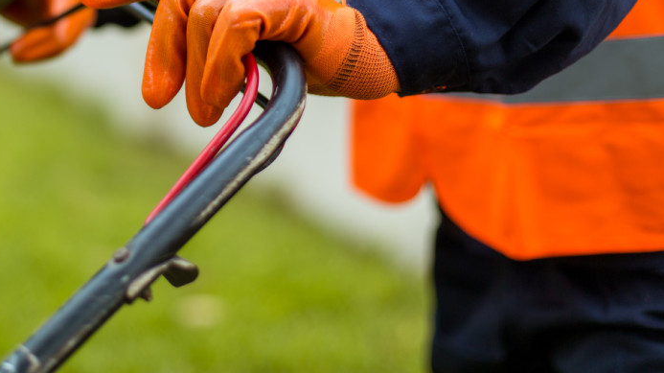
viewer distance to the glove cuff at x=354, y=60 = 0.923 m.
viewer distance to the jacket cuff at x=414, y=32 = 0.905 m.
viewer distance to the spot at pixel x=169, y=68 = 0.966 m.
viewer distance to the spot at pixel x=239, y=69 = 0.922 m.
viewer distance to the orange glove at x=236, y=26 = 0.902 m.
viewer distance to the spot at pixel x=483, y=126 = 1.166 m.
